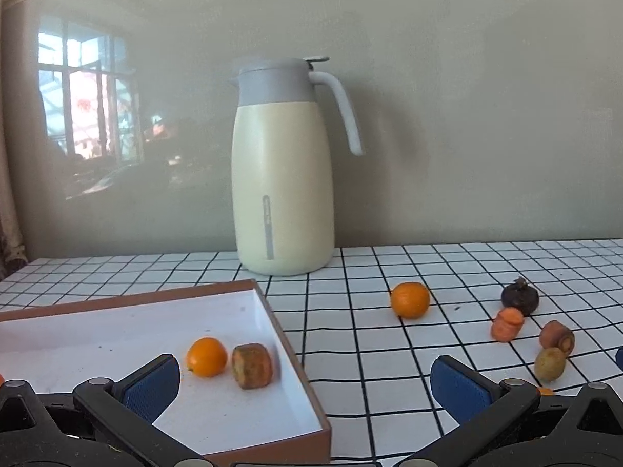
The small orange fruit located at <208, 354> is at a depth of two hundred eighty-seven millimetres.
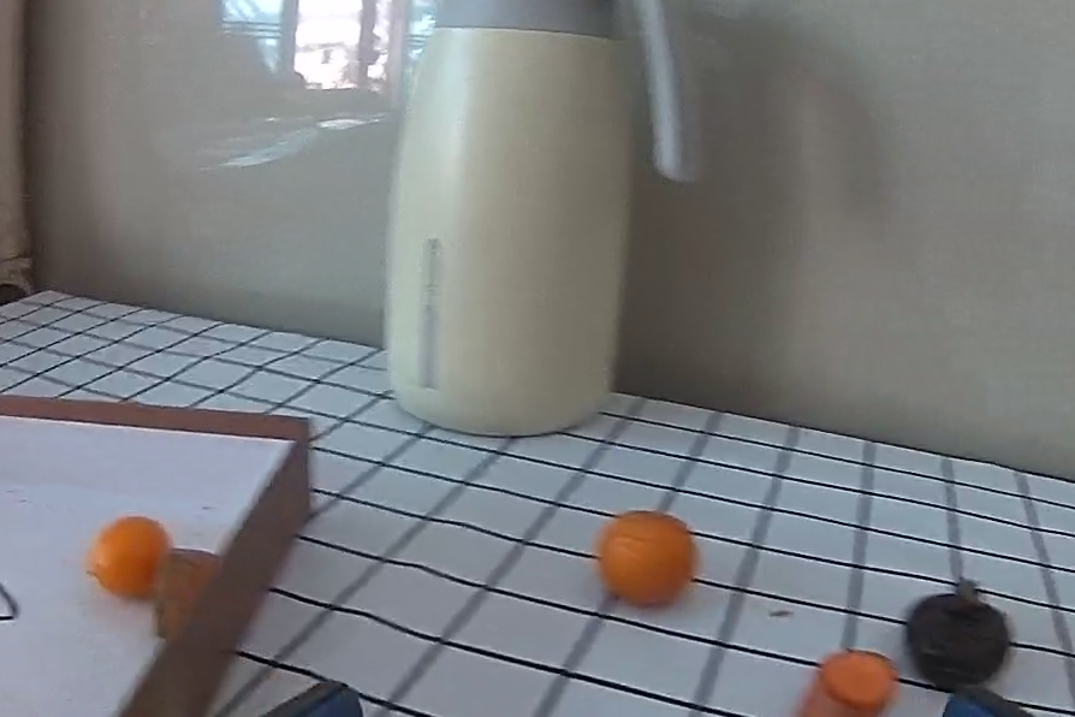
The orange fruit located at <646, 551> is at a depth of three hundred thirty-eight millimetres.
